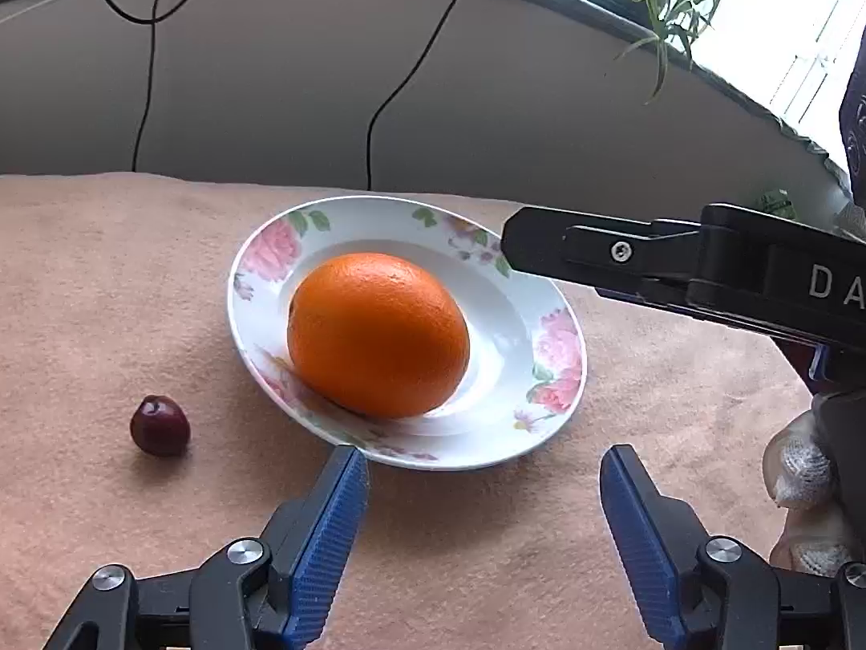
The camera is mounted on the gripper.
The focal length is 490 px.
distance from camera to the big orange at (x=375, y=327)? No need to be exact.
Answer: It's about 17 cm away.
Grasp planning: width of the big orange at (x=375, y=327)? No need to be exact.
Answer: I'd estimate 8 cm.
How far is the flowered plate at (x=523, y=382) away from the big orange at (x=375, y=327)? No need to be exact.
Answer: Best guess: 9 cm.
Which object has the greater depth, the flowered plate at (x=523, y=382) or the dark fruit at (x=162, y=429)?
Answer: Farther: the flowered plate
